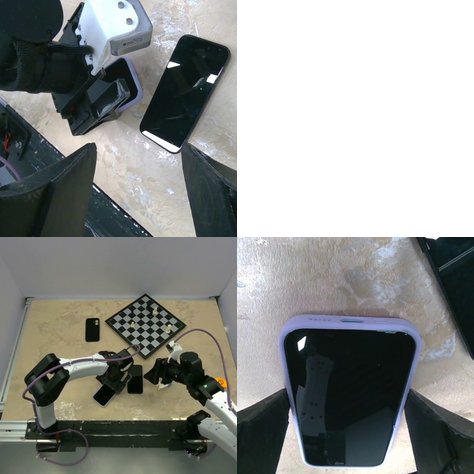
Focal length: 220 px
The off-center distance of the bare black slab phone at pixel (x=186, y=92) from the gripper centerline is 63 mm to the right.
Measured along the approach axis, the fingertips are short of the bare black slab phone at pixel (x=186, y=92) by 131 mm.
